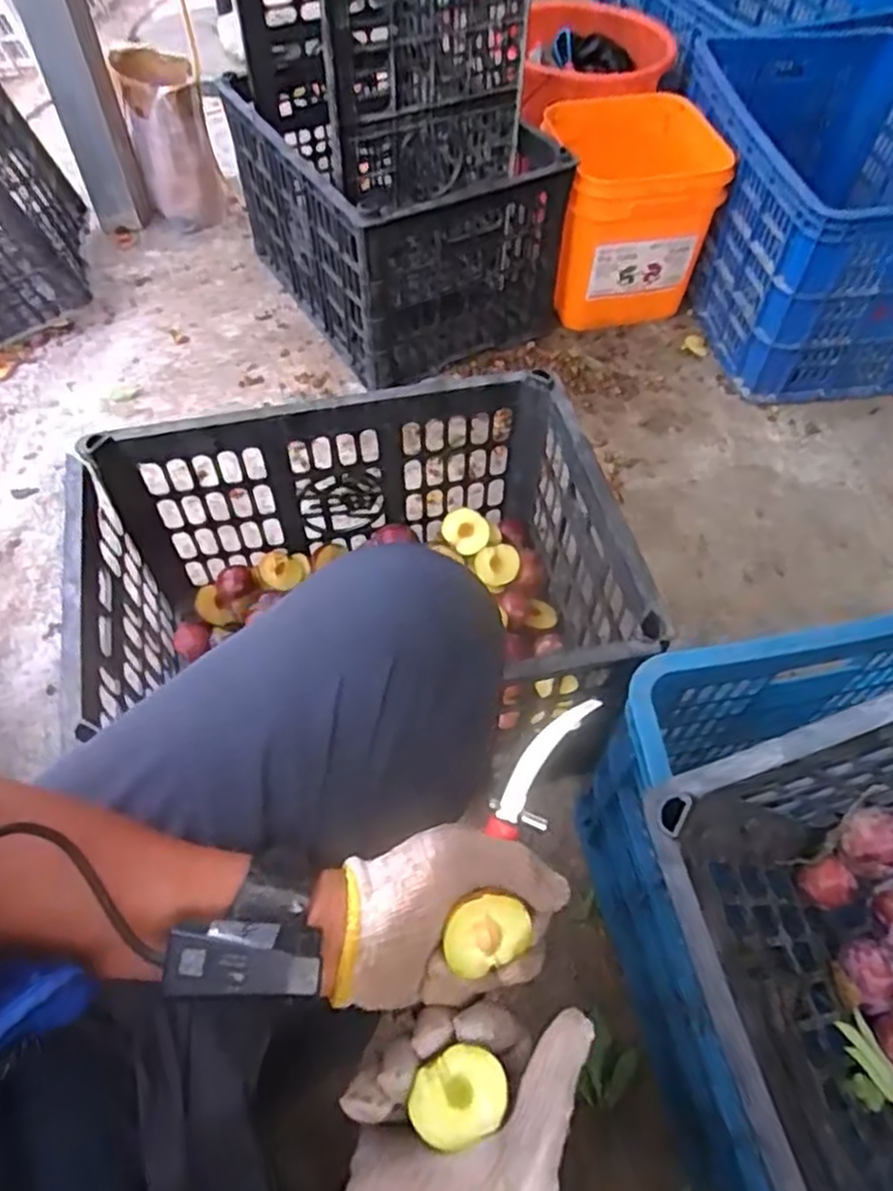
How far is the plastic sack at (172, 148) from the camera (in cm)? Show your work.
Edge pixels: (145, 46), (195, 230)
Physical size ≈ 34.3 cm
Size in pixels = √((195 - 145)² + (230 - 46)²) = 191 px
Focal length ≈ 750 px
Depth = focal length × physical size / size in pixels = 750 × 34.3 / 191 = 134.7 cm
